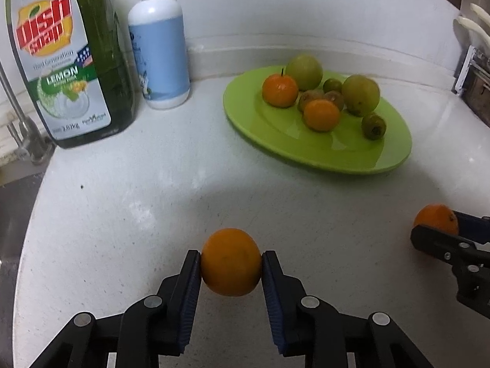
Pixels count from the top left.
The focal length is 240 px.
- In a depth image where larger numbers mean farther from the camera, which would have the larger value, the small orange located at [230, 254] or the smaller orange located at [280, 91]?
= the smaller orange
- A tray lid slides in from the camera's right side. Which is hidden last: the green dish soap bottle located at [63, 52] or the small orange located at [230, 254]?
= the green dish soap bottle
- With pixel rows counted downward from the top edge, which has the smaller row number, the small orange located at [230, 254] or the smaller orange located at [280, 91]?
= the smaller orange
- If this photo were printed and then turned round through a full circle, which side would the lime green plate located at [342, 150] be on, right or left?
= right
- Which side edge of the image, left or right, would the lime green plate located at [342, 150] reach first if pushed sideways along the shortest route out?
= right
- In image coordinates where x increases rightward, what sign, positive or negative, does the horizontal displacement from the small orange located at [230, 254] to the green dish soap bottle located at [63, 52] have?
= negative
